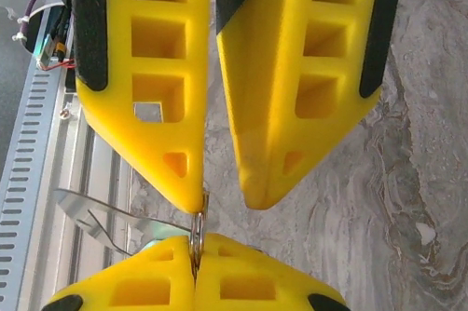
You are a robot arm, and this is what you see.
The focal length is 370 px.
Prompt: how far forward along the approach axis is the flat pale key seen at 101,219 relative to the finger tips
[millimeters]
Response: approximately 203mm

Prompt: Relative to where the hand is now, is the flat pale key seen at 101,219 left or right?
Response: left

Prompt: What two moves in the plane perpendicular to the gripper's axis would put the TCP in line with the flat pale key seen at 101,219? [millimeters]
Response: 85mm left and 164mm down

